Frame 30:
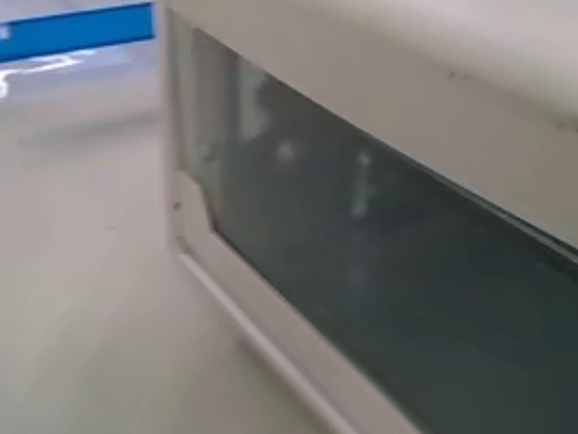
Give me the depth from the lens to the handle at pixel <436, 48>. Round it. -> 4 inches
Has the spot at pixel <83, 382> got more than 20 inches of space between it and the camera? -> No
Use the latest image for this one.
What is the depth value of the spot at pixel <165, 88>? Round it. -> 11 inches
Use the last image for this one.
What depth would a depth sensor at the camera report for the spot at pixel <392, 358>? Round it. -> 9 inches
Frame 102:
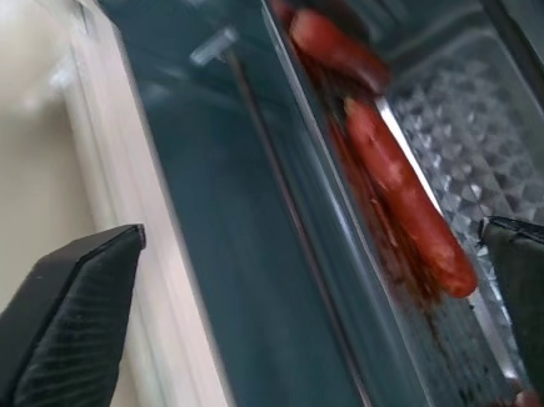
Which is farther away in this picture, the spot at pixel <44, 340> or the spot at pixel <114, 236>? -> The spot at pixel <114, 236>
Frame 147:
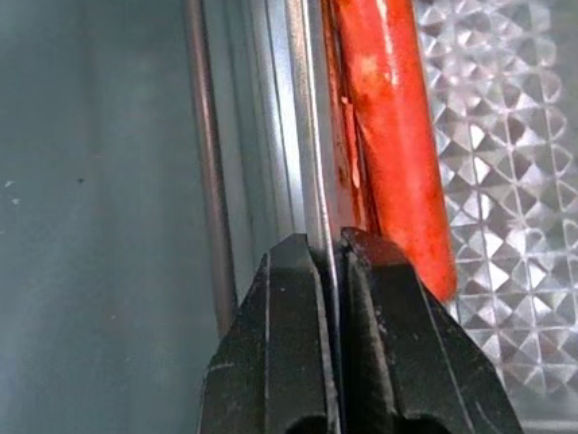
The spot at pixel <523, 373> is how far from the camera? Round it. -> 9 inches
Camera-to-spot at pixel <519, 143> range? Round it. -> 9 inches
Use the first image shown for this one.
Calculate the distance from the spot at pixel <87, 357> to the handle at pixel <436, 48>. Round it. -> 10 inches
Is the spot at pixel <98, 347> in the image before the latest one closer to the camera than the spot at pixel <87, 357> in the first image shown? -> Yes
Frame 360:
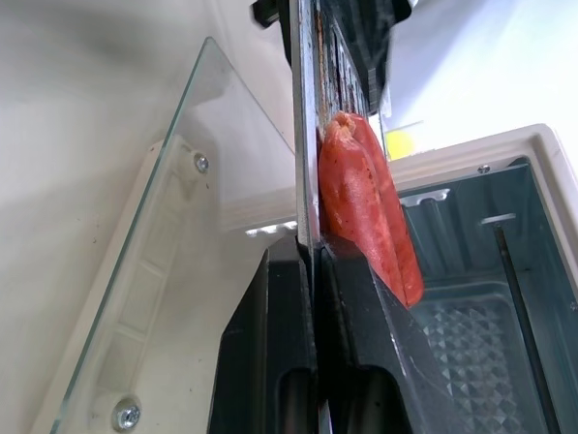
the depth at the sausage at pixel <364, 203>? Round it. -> 4 inches
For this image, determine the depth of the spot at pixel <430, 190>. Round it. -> 10 inches
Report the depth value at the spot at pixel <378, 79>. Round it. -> 7 inches
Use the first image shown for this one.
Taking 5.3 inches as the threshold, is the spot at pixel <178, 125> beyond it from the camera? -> Yes
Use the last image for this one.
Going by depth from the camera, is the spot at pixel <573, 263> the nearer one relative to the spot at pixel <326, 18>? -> No
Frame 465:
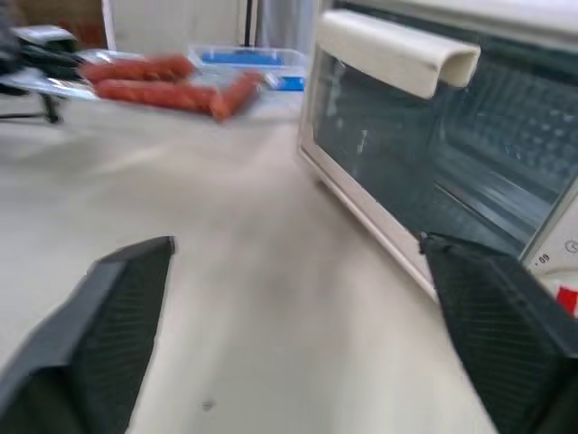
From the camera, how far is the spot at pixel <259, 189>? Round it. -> 16 inches
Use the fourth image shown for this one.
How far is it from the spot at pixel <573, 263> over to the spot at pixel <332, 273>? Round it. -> 7 inches
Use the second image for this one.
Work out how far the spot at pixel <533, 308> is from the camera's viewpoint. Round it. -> 3 inches
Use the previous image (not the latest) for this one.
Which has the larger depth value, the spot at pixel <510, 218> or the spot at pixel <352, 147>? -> The spot at pixel <510, 218>
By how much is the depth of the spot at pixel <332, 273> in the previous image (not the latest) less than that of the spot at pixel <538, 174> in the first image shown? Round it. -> 1 inch
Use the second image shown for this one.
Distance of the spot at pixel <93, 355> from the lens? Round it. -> 3 inches
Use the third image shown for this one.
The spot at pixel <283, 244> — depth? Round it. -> 3 inches
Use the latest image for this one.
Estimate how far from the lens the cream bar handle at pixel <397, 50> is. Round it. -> 8 inches
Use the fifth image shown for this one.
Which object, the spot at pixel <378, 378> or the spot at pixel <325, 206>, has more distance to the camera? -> The spot at pixel <325, 206>
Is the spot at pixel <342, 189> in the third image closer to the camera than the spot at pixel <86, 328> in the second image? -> No
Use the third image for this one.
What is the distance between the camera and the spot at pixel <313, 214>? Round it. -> 3 inches
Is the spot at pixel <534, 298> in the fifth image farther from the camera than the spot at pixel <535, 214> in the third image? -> No
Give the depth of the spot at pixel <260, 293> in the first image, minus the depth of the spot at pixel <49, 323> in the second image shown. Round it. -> 8 inches
